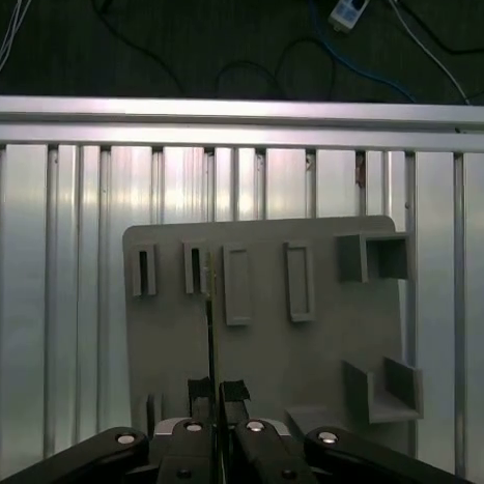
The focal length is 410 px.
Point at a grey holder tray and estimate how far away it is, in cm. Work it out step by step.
Pixel: (306, 308)
Edge pixels: (128, 344), (399, 332)
Apparent size = √((399 - 128)² + (344 - 332)²) = 271 px
Actual size ≈ 20.4 cm
Depth = focal length × actual size / apparent size = 410 × 20.4 / 271 = 30.9 cm
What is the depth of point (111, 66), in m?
1.15
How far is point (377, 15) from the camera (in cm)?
118.0
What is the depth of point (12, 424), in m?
0.30
